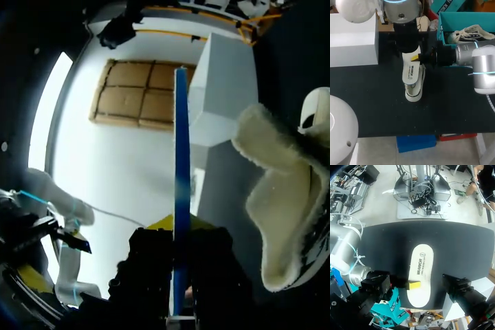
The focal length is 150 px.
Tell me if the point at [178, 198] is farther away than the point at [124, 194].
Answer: no
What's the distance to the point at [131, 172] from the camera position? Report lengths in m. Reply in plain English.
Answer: The camera is separated from the point at [131, 172] by 1.55 meters.
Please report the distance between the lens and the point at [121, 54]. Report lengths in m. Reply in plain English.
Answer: The estimated depth of the point at [121, 54] from the camera is 1.50 meters.
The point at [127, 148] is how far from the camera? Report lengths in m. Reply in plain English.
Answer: The range from the camera to the point at [127, 148] is 1.54 meters.
